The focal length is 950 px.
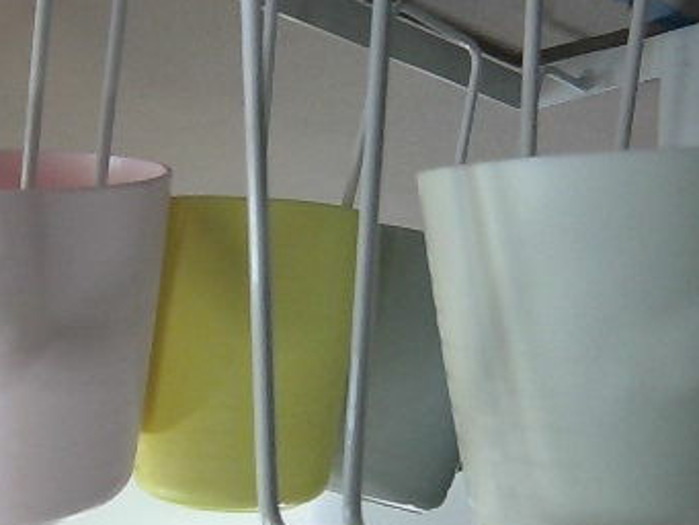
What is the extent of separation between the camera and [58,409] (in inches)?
8.15

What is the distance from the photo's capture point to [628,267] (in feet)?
0.541

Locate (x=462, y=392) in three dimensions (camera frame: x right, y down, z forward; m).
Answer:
(0.022, 0.026, 0.190)

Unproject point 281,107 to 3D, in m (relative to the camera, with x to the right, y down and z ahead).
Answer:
(-0.030, -0.068, 0.420)

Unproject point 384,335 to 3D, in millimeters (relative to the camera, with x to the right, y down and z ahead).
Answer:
(10, 22, 290)

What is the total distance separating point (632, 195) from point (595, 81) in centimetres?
19.0

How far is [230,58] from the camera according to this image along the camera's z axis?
36.6 centimetres

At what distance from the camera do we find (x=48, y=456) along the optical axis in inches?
8.26

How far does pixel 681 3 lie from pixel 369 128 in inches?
6.95

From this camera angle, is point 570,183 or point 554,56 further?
point 554,56

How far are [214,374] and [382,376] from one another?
0.062m

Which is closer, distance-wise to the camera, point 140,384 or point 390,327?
point 140,384

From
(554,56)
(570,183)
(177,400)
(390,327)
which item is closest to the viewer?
(570,183)

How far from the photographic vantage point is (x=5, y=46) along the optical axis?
0.364m

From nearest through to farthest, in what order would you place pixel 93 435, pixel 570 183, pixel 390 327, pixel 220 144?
pixel 570 183, pixel 93 435, pixel 390 327, pixel 220 144

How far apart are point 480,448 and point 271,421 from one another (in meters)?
0.053

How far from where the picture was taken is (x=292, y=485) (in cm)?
25.7

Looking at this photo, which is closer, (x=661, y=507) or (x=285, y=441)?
(x=661, y=507)

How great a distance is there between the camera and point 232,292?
245mm

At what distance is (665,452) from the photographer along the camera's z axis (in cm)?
16.8

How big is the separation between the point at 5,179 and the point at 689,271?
0.584 ft

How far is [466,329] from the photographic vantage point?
184 millimetres
